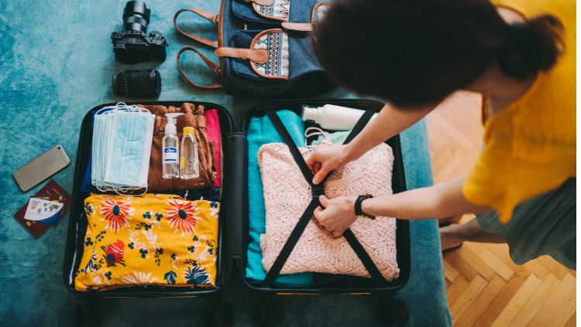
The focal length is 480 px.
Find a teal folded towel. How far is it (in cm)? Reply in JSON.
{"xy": [257, 198], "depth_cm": 104.4}
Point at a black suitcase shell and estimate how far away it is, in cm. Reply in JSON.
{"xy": [232, 209], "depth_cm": 101.2}
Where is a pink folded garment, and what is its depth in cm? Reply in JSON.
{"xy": [314, 240], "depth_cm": 96.5}
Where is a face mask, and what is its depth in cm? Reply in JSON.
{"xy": [122, 148], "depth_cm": 101.2}
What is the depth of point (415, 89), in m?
0.564
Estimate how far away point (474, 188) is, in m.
0.639
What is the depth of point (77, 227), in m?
1.017
